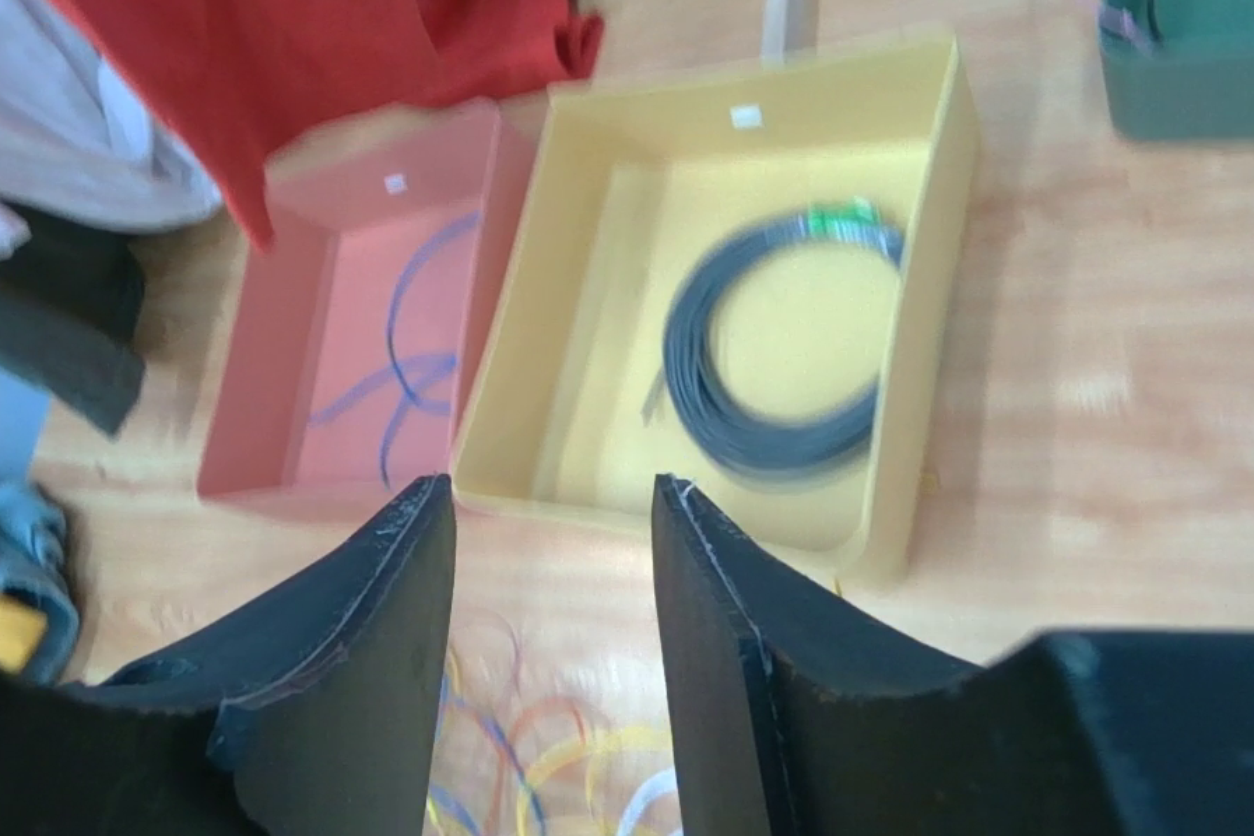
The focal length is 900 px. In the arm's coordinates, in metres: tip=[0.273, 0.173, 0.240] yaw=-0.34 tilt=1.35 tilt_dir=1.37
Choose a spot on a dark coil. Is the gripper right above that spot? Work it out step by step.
Dark coil: at (692, 372)
Where the gripper would land: (900, 669)
Error right in the picture ≈ -0.064 m
Error up in the picture ≈ 0.130 m
Picture right, in the arm's axes = (cos(yaw), sin(yaw)) = (cos(-0.34), sin(-0.34)) = (0.943, -0.333)
Picture up, in the arm's axes = (-sin(yaw), cos(yaw)) = (0.333, 0.943)
Move = error right × picture right + error up × picture up = -0.064 × (0.943, -0.333) + 0.130 × (0.333, 0.943) = (-0.017, 0.144) m
New position = tip + move = (0.273, 0.173) + (-0.017, 0.144) = (0.256, 0.317) m
Length of the move = √((-0.017)² + 0.144²) = 0.145 m
Lined up (within 0.02 m)? 0.145 ≥ 0.02, so no
